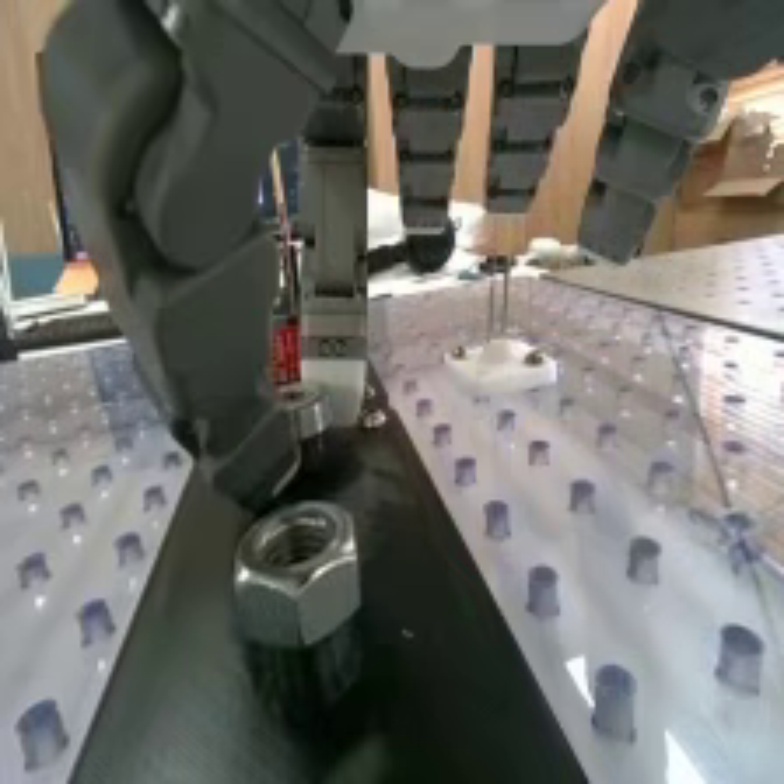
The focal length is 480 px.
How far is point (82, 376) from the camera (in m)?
0.305
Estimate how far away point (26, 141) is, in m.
2.373
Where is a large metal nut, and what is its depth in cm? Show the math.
Pixel: (299, 568)
Endpoints: (236, 574), (358, 574)
Size in the image = 358 - 236 = 122 px
Real size: about 1.8 cm
Distance = focal length * real size / size in the image = 480 * 1.8 / 122 = 7.1 cm
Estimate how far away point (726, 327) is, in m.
0.246
